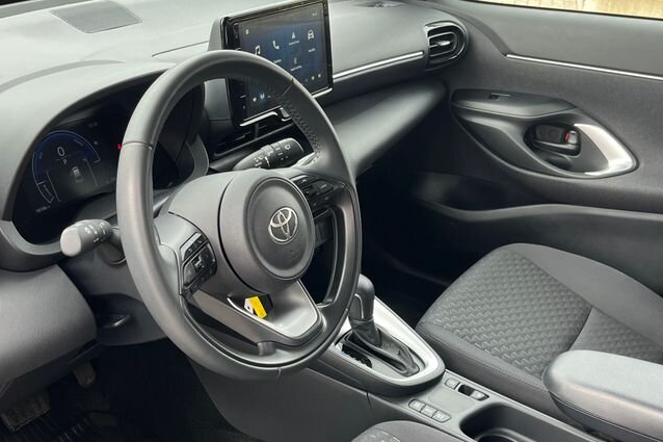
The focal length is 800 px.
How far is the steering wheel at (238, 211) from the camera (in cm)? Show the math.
Opposite edges: (238, 51), (238, 379)
True span: about 37.3 cm
Apparent span = 379 - 51 = 328 px
Distance = focal length * true span / apparent span = 800 * 37.3 / 328 = 91.0 cm
